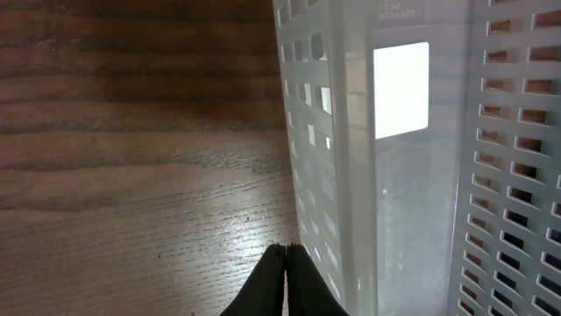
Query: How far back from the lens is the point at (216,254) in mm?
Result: about 151 mm
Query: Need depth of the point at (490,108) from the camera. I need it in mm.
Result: about 149 mm
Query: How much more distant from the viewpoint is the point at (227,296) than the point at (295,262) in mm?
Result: about 84 mm
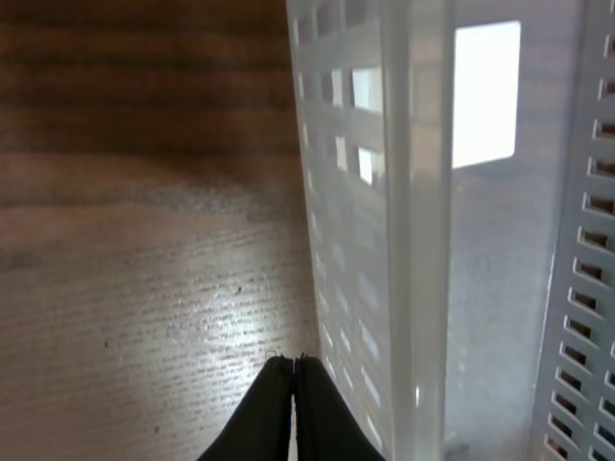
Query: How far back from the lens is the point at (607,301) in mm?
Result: about 163 mm
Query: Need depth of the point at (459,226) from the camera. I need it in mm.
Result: about 160 mm
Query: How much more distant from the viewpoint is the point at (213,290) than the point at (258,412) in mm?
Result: about 75 mm
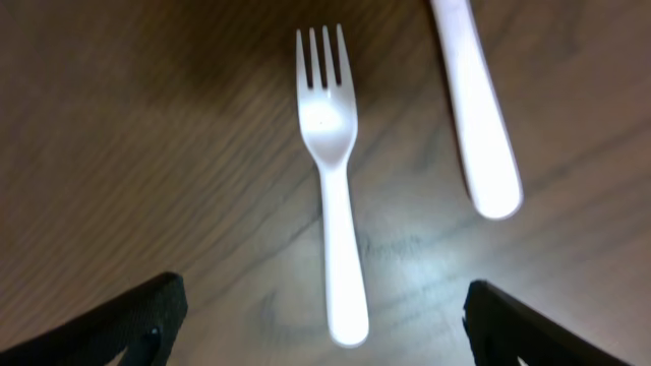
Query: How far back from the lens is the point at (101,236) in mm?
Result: about 172 mm
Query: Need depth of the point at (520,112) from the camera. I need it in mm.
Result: about 144 mm
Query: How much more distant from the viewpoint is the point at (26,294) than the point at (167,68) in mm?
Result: about 42 mm
